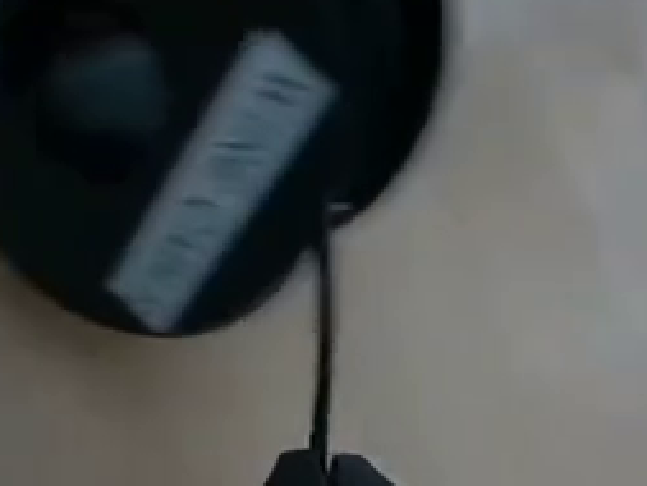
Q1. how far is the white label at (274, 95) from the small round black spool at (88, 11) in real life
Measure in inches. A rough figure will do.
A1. 1 inch

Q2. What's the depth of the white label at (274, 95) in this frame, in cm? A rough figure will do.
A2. 10 centimetres

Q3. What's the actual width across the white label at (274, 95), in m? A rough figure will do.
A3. 0.01 metres

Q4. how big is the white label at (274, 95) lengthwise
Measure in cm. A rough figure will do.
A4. 4 centimetres

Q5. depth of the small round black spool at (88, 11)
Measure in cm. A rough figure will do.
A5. 11 centimetres

